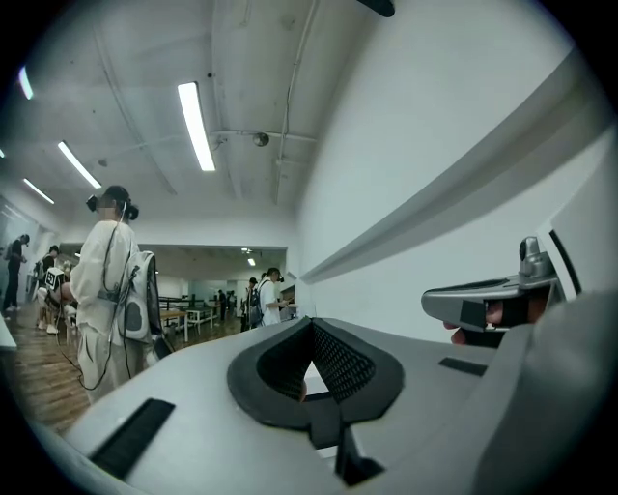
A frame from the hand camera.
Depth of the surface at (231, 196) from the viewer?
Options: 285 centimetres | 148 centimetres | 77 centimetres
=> 285 centimetres
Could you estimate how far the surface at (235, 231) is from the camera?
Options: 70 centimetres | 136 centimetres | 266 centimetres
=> 266 centimetres
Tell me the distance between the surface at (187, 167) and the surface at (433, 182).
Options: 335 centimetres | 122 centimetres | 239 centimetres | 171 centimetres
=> 335 centimetres
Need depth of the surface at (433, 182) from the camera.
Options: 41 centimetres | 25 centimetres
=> 41 centimetres
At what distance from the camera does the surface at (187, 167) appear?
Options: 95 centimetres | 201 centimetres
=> 201 centimetres
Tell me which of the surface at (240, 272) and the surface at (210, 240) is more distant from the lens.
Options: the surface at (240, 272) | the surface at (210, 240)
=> the surface at (240, 272)
